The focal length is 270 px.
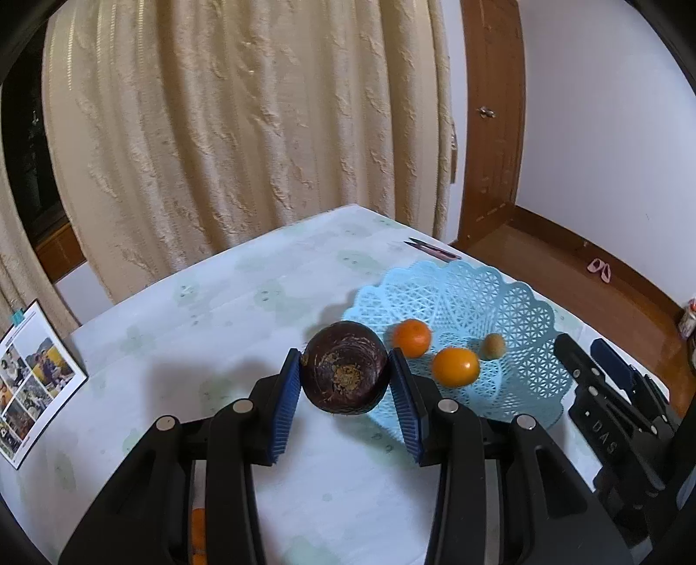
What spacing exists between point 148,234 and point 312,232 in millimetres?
377

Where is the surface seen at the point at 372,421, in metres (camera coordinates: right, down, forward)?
(0.023, 0.114, 0.206)

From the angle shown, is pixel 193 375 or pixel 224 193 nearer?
pixel 193 375

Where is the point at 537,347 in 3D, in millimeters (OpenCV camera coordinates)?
(186, 59, 206)

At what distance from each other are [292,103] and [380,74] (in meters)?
0.268

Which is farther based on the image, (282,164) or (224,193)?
(282,164)

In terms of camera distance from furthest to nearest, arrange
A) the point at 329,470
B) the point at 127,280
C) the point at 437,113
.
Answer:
1. the point at 437,113
2. the point at 127,280
3. the point at 329,470

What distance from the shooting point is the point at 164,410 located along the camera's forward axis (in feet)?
0.699

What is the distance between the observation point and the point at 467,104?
102.9 cm

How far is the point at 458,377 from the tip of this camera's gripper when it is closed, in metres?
0.115

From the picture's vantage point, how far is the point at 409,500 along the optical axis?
148mm

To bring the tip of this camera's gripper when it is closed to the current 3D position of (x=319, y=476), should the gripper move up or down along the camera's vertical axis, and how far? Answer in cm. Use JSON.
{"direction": "down", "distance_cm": 11.4}

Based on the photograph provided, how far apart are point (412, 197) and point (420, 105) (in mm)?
331

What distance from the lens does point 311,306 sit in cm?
32.4

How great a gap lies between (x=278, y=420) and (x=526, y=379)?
23.1cm

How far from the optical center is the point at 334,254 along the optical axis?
40.9cm

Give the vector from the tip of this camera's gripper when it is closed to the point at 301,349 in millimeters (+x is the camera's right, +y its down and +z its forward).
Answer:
(-46, 31, 143)

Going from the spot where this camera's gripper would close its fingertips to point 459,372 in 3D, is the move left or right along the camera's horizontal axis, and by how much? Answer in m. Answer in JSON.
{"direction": "right", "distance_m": 0.090}

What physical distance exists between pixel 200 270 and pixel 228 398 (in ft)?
0.793

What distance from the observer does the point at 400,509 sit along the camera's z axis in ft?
0.468

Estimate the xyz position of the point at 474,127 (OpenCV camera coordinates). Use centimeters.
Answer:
(70.4, -87.3, 114.7)

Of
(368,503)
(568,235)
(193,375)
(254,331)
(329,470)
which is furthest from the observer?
(568,235)

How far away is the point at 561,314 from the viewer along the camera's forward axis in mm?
267

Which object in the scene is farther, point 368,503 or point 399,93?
point 399,93

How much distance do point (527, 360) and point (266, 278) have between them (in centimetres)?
34.6

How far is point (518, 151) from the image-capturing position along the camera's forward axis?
163.5 cm

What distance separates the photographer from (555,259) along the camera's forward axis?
1.600 meters
